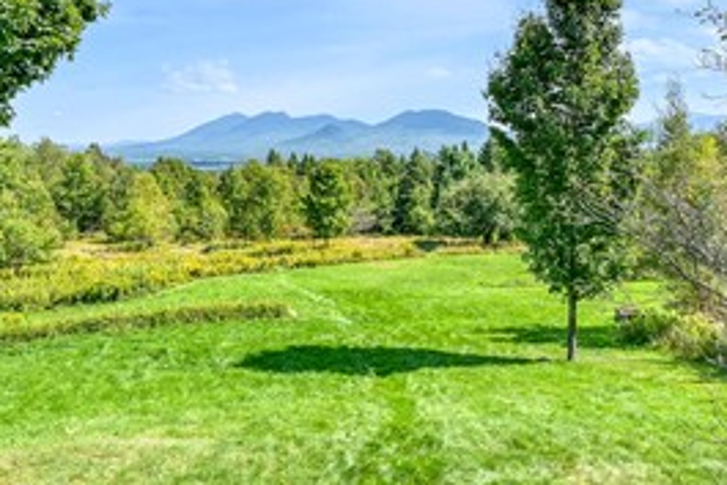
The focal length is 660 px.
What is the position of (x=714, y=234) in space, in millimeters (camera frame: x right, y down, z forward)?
(2014, -97, 4139)

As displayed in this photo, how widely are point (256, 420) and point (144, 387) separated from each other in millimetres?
3885

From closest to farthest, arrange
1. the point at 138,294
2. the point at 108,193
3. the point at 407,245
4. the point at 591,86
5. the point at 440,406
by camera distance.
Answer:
1. the point at 440,406
2. the point at 591,86
3. the point at 138,294
4. the point at 407,245
5. the point at 108,193

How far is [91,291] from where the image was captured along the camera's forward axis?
88.4 ft

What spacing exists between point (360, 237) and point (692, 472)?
4843cm

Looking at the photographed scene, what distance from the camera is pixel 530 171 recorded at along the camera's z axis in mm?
16976

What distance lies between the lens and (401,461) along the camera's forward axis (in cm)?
1060

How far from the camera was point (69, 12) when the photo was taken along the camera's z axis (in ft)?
32.8

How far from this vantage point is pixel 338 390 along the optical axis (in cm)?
1456

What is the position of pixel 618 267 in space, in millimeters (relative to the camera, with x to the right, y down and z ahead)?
(5889, 398, 16622)

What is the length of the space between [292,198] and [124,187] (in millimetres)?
15720

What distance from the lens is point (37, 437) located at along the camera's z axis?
11755mm

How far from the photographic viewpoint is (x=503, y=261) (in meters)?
38.6

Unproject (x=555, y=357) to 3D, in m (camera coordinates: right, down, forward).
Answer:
(4.63, 2.68, 17.70)

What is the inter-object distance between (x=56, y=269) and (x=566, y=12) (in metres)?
27.6

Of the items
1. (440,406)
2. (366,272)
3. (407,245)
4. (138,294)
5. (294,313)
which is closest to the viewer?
(440,406)

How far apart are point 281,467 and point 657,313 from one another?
13895 millimetres

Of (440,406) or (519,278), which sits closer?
(440,406)

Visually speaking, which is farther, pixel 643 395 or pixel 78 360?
pixel 78 360

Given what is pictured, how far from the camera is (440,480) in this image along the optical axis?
9957 mm

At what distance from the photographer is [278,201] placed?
51.6 metres

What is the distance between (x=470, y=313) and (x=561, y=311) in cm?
337
